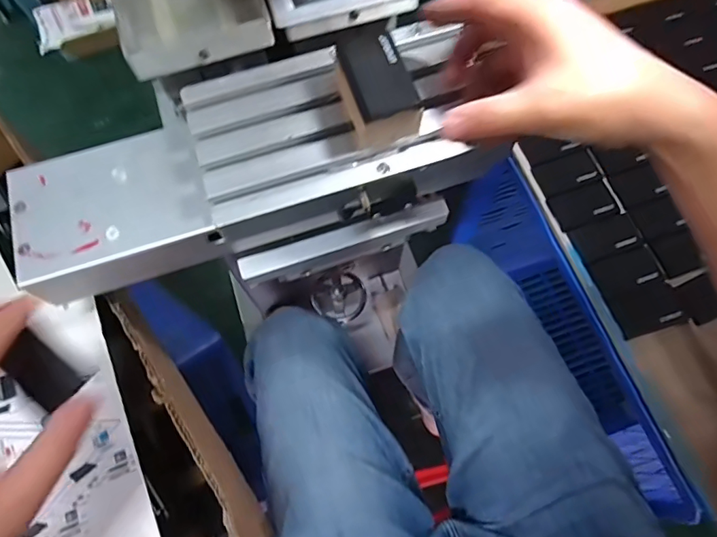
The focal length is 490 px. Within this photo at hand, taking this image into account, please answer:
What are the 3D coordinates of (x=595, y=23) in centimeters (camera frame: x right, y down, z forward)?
(13.5, -14.0, 28.2)

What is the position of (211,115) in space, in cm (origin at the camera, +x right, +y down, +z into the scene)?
(-11.8, -12.2, 38.7)

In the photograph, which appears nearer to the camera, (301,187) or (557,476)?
(301,187)

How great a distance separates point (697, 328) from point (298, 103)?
45.4 cm

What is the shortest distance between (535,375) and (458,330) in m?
0.086

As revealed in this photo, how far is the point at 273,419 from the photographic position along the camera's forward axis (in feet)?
1.692

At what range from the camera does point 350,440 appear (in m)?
0.507

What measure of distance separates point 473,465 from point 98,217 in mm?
416

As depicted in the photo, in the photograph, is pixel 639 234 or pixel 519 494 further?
pixel 639 234

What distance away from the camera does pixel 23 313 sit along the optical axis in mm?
289

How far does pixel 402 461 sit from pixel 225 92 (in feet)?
1.423

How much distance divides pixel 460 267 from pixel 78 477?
1.300 feet

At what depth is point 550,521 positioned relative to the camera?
450mm

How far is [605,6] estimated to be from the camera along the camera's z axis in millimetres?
695

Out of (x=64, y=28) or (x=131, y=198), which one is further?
(x=64, y=28)

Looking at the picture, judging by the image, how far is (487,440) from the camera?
0.487m

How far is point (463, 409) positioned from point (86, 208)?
0.395 meters

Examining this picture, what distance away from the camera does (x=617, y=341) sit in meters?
0.504

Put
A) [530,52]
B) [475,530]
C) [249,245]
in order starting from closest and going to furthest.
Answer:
[530,52], [249,245], [475,530]

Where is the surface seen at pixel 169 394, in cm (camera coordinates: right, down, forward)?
(-16.6, 11.0, 42.2)

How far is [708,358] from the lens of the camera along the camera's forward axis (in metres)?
0.492

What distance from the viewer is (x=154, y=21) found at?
0.396m

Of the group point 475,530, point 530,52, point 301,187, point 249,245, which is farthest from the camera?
point 475,530
